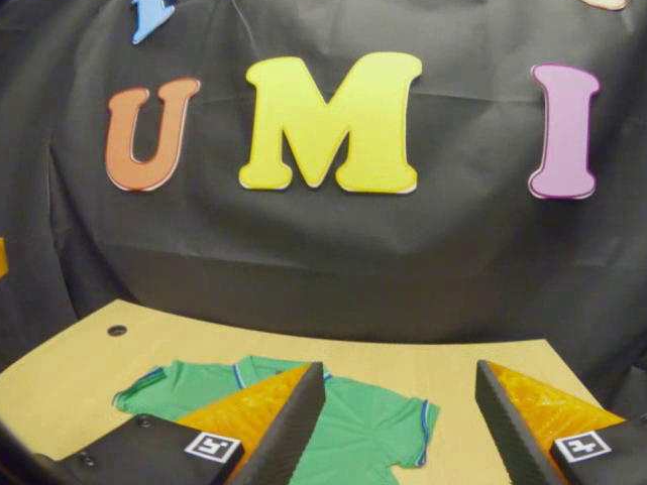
I'm checking: the surface at 622,318 further than 20 centimetres from the camera? (yes/no) -> yes
How far would I have to move to get from the surface at 625,200 to the surface at 371,102 in a straight line in cm? -> 57.1 centimetres
If you measured from the camera, would the surface at 459,372 or the surface at 305,335 be closer? -> the surface at 459,372
What's the distance to the surface at 625,200 from the camera position in cm? -> 43.8 centimetres
From where this photo was taken, how far away is the surface at 371,102 in cm? -> 54.3 centimetres
